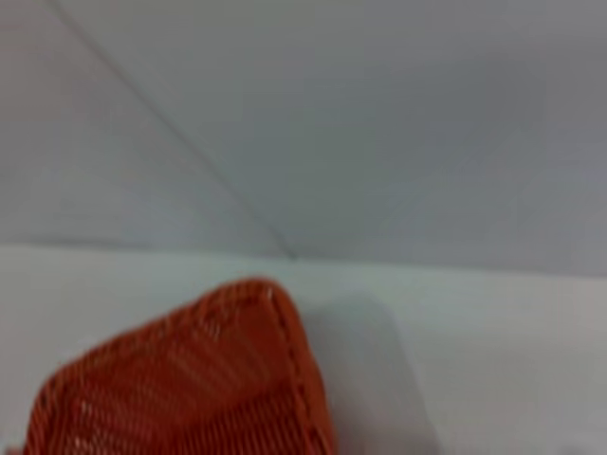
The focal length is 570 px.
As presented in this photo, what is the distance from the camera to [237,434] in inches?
15.66

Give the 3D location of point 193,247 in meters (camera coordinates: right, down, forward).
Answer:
(-0.109, 0.018, 0.541)

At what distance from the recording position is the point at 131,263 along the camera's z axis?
23.86 inches

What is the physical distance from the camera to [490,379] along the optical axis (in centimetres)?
36.4

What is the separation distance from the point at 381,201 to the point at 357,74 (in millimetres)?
112

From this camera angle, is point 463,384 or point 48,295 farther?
point 48,295

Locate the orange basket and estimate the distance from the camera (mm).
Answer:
[190,378], 404 mm

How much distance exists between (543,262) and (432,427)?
12.8 cm

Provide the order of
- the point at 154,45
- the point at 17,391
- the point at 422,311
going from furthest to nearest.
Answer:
the point at 17,391, the point at 422,311, the point at 154,45

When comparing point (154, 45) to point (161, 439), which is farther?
point (161, 439)

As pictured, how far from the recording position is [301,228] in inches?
17.23

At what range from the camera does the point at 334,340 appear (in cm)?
43.3

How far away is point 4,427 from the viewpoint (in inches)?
21.74

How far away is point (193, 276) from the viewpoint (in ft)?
1.793

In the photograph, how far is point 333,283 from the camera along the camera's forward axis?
18.30 inches

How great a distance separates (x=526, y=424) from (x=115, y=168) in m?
0.334

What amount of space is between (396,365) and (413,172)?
145 millimetres

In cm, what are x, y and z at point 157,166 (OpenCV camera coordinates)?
(-11.0, -4.5, 41.6)
